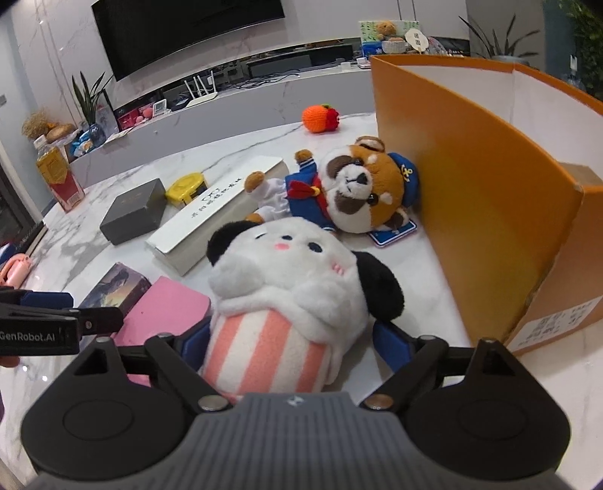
(1) What distance is the orange box at (471, 181) from the camera at (centimetres)? Reply in plain English.
Solution: Maybe 11.7 centimetres.
(2) Depth of point (89, 276) from the viewer (centimetres)? Reply in plain English.
Solution: Around 26.6 centimetres.
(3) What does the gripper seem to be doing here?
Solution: picking up a plush toy
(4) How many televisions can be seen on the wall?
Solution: one
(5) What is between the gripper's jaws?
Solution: a white plush with black ears
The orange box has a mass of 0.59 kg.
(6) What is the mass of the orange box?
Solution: The orange box has a mass of 0.59 kg.
(7) Which one's nearer, the white plush at (286, 294) or point (473, 52)? Reply in plain English.
Solution: The closer one is the white plush at (286, 294).
